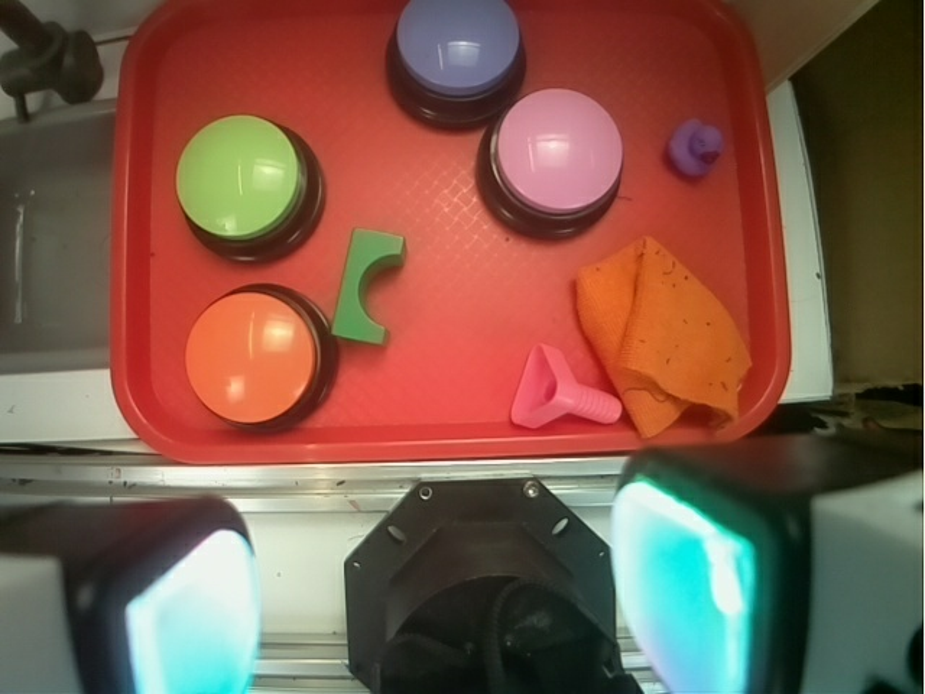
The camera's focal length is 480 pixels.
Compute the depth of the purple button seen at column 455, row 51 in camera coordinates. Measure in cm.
Around 27.0 cm.
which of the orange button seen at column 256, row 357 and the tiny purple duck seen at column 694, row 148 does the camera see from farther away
The tiny purple duck.
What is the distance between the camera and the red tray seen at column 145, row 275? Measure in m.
Around 0.292 m.
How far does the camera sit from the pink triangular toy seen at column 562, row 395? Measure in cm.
Around 26.2 cm.
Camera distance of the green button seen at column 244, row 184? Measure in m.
Around 0.263 m.
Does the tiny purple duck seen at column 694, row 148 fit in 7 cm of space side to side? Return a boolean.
True
